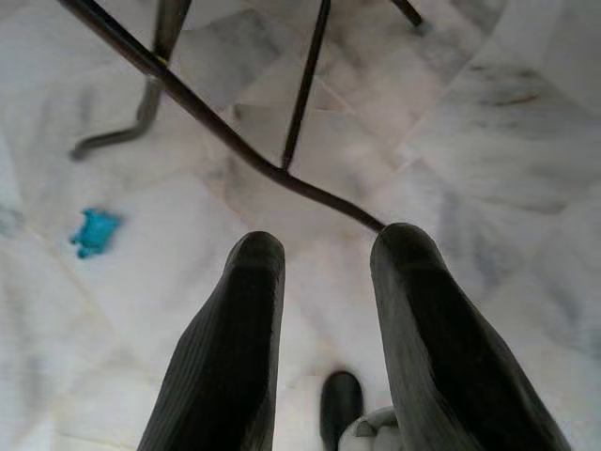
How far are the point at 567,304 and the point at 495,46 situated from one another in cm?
56.9

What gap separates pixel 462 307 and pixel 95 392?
0.732m

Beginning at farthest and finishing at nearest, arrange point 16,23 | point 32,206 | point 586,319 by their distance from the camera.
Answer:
1. point 16,23
2. point 32,206
3. point 586,319

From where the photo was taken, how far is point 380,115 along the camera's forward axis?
0.775 meters

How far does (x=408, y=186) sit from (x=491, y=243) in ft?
0.591

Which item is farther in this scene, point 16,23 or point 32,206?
point 16,23

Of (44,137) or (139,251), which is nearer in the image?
(139,251)

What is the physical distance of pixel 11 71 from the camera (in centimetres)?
83.9

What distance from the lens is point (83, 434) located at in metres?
0.620

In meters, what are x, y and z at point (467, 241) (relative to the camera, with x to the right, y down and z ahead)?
(0.291, 0.029, 0.683)

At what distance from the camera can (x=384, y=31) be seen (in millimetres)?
843

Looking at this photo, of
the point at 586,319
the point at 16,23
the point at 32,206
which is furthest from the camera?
the point at 16,23

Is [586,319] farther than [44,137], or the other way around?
[44,137]

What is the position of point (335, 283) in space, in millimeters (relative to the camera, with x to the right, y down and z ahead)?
(54, 100, 666)

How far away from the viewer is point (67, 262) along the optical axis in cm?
69.3

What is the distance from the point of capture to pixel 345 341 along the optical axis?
2.103ft

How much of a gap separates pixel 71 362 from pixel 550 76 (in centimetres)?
111.3

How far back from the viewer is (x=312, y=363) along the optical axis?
2.083ft

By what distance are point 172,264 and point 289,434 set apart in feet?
1.148

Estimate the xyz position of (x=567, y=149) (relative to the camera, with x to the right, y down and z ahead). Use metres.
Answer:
(0.559, -0.162, 0.806)

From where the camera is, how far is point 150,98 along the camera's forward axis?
19.69 inches

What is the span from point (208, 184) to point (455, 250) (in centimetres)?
47.3

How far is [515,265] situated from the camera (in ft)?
2.193
